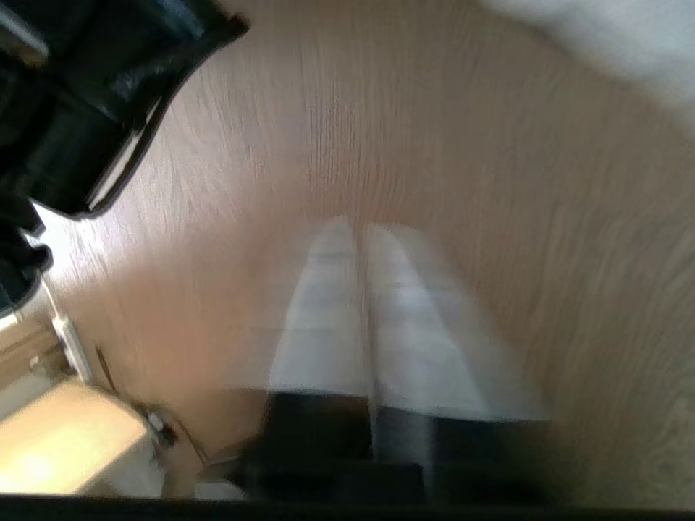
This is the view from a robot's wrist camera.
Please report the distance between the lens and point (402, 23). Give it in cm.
Looks like 42.5 centimeters.

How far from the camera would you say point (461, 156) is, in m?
I'd estimate 0.439 meters.

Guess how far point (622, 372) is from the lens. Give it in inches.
About 17.6 inches.

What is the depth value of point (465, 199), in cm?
About 45.4 centimeters from the camera.

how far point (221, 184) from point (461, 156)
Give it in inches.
Estimated: 13.1 inches.

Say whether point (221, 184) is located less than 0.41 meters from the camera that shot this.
no

